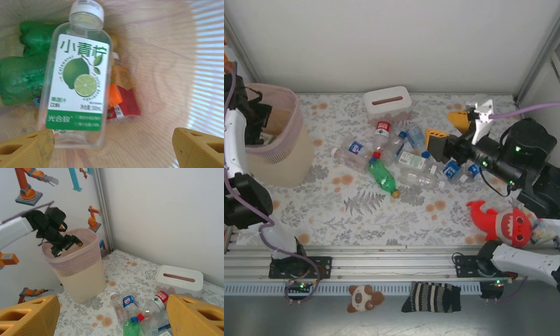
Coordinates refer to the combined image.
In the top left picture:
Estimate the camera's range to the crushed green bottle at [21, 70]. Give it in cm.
17.0 cm

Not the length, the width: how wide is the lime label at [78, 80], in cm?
5.2 cm

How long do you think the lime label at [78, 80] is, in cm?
9.0 cm

